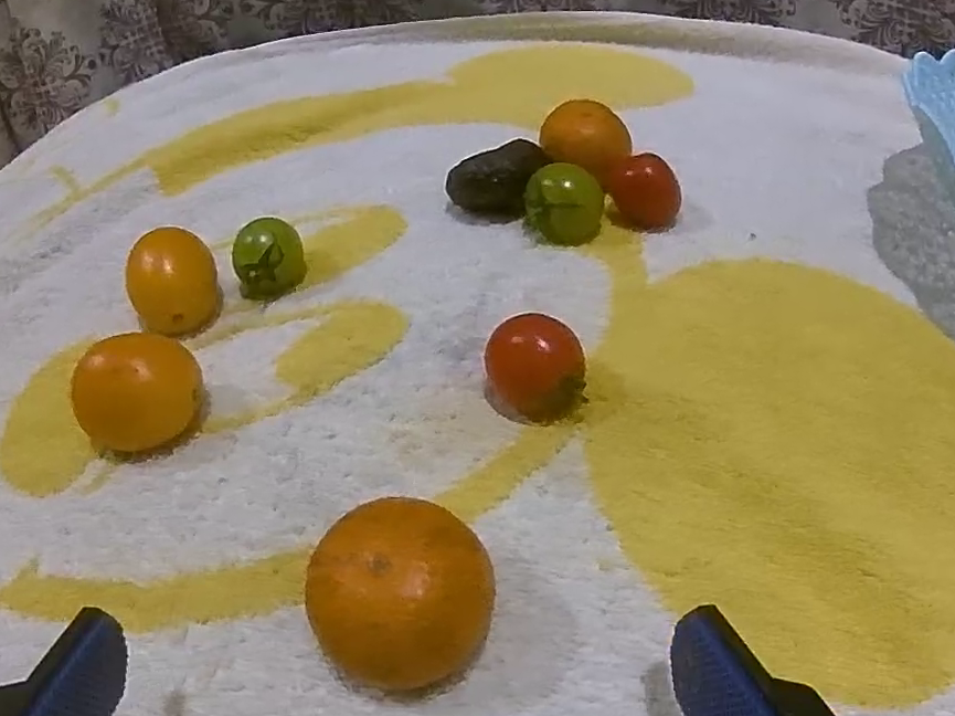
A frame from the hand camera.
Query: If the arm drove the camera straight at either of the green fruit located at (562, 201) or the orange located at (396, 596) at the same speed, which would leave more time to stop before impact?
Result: the green fruit
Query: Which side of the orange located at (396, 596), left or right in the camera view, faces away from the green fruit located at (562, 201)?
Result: left
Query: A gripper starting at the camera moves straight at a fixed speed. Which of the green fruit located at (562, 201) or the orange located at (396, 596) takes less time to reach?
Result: the orange
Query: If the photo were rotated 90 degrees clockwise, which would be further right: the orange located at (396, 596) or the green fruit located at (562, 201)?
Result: the green fruit
